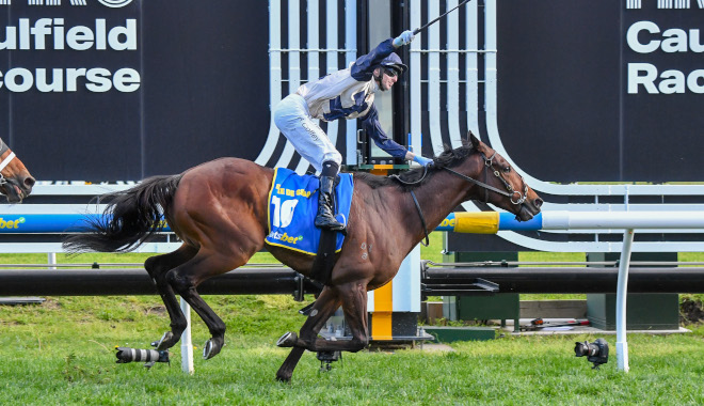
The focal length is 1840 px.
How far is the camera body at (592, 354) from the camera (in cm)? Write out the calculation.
Edges: (574, 350), (609, 350)
Real size ≈ 21.4 cm
Size in the image = 609 − 574 = 35 px
Distance = focal length × real size ÷ size in the image = 1840 × 21.4 ÷ 35 = 1125.0 cm
